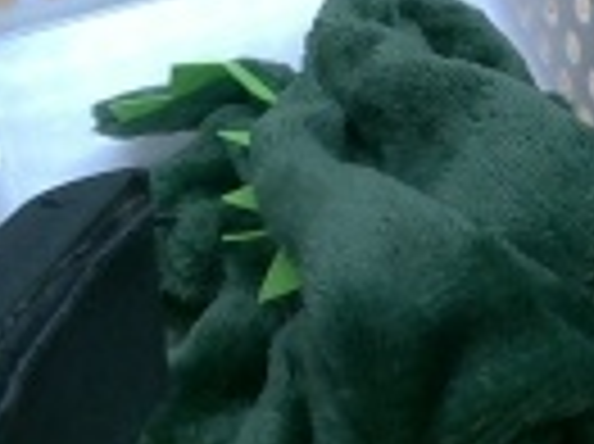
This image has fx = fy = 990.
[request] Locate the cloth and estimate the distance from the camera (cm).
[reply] (478, 391), 14.8cm
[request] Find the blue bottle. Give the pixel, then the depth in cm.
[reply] blue bottle not visible
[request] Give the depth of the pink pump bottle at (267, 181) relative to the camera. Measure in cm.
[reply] can't see any pink pump bottle
